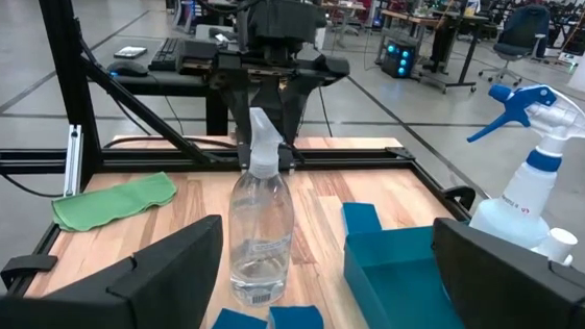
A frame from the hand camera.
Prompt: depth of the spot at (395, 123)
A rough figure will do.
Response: 3.6 m

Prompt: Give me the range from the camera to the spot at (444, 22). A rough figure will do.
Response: 4.7 m

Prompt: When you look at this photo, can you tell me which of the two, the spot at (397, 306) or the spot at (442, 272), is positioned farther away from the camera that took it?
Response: the spot at (397, 306)

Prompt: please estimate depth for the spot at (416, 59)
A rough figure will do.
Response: 5.1 m

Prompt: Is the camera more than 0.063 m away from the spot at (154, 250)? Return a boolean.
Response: true

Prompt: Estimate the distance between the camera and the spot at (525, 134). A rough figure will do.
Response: 3.6 m

